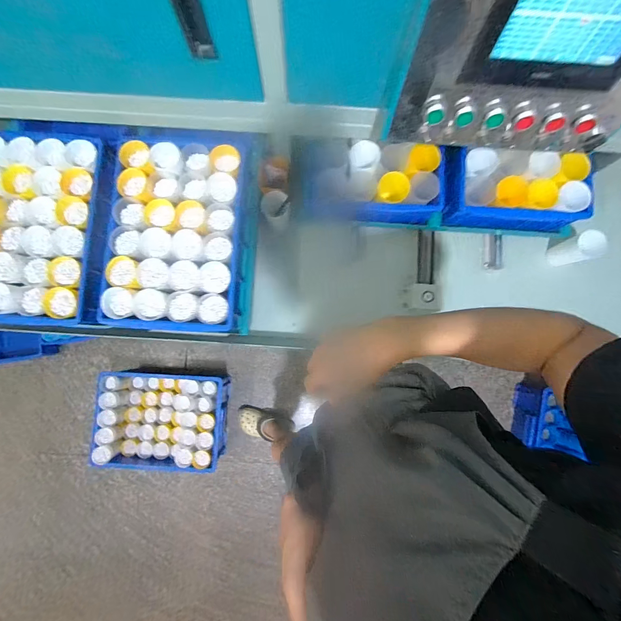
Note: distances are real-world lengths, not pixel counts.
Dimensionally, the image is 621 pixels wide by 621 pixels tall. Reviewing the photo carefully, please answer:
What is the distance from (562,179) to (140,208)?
884mm

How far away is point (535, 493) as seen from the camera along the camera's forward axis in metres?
0.191

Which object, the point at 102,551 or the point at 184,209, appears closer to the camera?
the point at 184,209

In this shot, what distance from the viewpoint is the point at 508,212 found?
670mm

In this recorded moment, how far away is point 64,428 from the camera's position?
4.322ft

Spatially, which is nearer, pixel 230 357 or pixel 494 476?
pixel 494 476

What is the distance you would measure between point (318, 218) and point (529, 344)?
53.5 cm

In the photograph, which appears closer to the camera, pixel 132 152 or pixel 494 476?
pixel 494 476

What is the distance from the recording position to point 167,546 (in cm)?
128.9

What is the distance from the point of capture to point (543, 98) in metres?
0.460

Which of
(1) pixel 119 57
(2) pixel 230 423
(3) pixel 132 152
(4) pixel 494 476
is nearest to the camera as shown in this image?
(4) pixel 494 476

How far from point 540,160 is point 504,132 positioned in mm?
227

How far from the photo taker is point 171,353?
129.1 centimetres

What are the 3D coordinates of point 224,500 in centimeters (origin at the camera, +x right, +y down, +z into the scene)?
(-36.1, 79.5, 127.8)

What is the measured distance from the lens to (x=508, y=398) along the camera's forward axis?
601 mm

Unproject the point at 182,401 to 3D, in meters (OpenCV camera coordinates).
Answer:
(-0.484, 0.345, 1.155)

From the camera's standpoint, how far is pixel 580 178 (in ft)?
2.132

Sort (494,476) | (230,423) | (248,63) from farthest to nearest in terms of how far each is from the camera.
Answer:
(230,423), (248,63), (494,476)

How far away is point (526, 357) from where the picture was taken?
30.2 cm

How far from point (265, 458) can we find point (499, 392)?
99.5cm

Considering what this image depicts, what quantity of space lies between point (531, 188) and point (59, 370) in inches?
66.69

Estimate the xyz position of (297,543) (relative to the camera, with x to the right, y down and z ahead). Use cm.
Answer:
(-1.9, 31.4, 41.6)

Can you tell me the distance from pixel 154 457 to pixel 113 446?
15.9 centimetres
